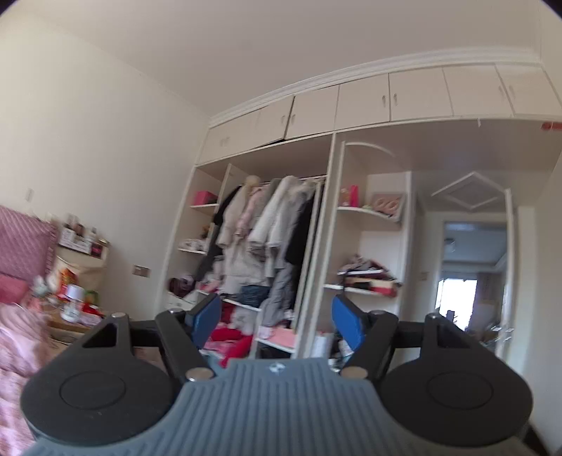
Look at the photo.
Prompt: Which is farther from the spot the photo was taken from, the open wardrobe at 274,246 or the spot at pixel 134,110?
Response: The spot at pixel 134,110, I'd say.

Prompt: Tell me: the spot at pixel 404,244 or the spot at pixel 147,163, which is nearer the camera?
Response: The spot at pixel 404,244 sits closer.

Prompt: Is it more than 3 meters from the camera to the spot at pixel 285,123?
Response: No

Prompt: In three-dimensional space, how far apart are the open wardrobe at 274,246 and the spot at pixel 134,110 in m?
Response: Looks like 1.86 meters.

Prompt: What distance is there between the spot at pixel 147,163 and the spot at pixel 285,123 in m?
Response: Looks like 1.31 meters.

Prompt: Could you estimate how far the spot at pixel 234,217 is from the camera in m?
Response: Close to 1.94 meters.

Prompt: Could you estimate how far the spot at pixel 127,259 is from the camera in m?
Response: About 2.04 meters.

Prompt: What distance is the spot at pixel 232,205 from the camera at in m?
Response: Looks like 2.00 meters.

